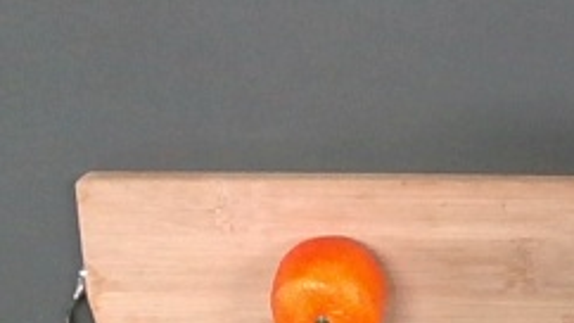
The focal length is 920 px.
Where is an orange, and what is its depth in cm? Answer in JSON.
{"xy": [328, 298], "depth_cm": 51.4}
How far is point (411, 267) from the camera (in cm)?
56.4
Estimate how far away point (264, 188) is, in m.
0.557
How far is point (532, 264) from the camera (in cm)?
55.8
